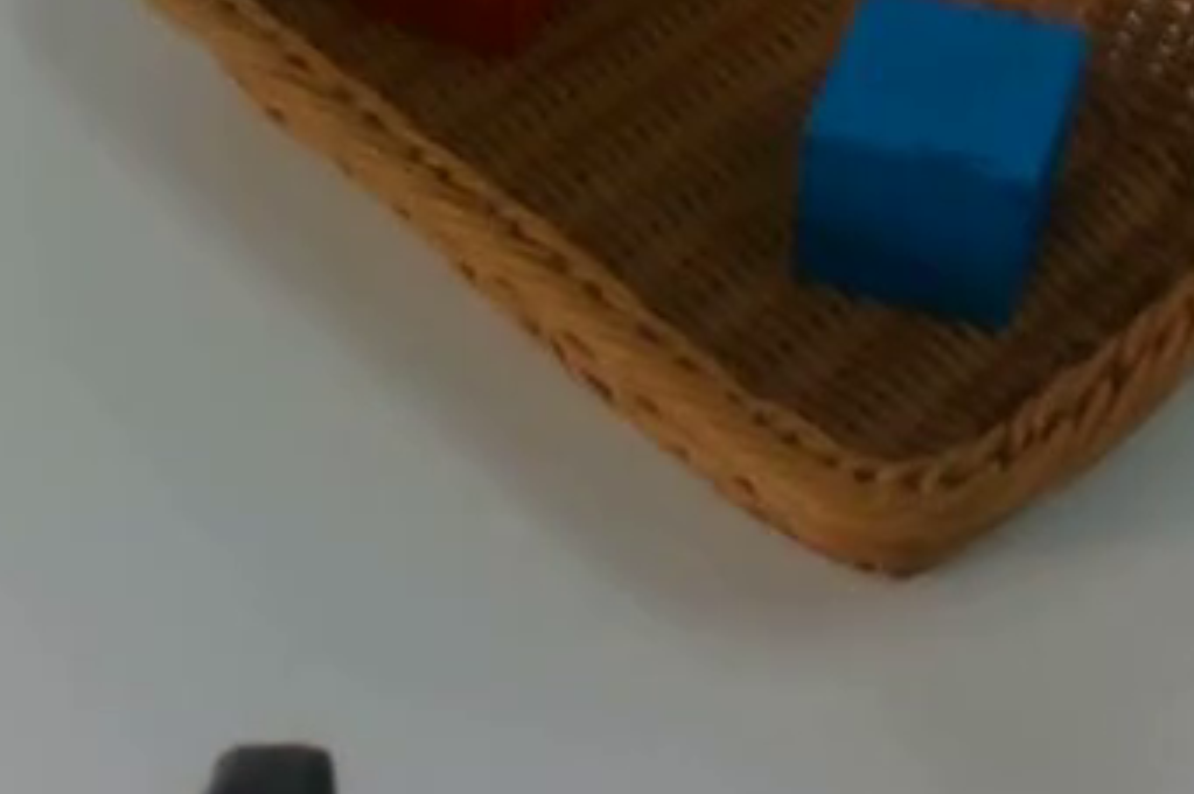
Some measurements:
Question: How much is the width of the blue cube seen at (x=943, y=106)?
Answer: 5.1 cm.

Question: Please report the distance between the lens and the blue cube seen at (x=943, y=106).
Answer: 46.2 cm.

